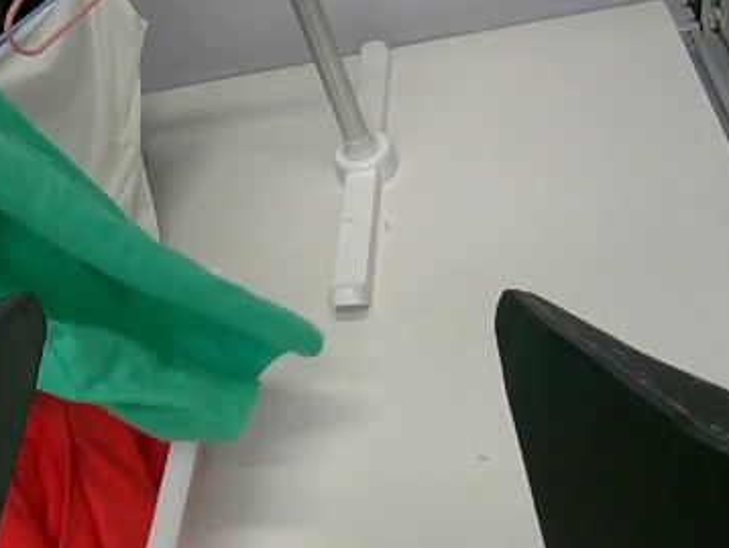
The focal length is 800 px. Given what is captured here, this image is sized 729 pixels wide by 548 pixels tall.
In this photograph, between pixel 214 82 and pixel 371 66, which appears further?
pixel 214 82

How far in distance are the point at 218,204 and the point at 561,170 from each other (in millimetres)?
328

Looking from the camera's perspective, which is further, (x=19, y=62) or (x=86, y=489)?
(x=19, y=62)

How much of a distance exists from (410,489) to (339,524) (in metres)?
0.053

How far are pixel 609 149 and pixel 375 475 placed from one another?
36.5 centimetres

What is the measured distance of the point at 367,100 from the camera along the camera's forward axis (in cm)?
82.7

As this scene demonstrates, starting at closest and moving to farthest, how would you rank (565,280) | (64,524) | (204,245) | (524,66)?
(64,524), (565,280), (204,245), (524,66)

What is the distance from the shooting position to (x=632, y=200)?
26.81 inches

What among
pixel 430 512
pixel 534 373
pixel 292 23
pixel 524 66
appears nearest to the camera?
pixel 534 373

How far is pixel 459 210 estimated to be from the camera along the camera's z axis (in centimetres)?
71.4

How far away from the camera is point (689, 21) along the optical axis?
867mm

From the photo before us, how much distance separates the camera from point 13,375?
13.0 centimetres

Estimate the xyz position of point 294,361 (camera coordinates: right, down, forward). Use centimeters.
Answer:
(-5.7, 6.9, 64.0)

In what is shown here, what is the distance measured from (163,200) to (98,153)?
119 mm

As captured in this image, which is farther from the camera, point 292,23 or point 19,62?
point 292,23

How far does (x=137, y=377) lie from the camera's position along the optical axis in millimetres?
411

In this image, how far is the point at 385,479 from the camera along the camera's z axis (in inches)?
21.88

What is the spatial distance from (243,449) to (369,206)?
246 millimetres

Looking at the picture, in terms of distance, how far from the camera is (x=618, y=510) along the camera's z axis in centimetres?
10.7

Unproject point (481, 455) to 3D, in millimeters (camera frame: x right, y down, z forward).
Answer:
(77, 121, 554)

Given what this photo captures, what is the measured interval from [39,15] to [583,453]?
666 millimetres

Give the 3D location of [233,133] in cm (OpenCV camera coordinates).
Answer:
(-14.7, -15.7, 87.0)

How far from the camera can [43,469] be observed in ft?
1.575
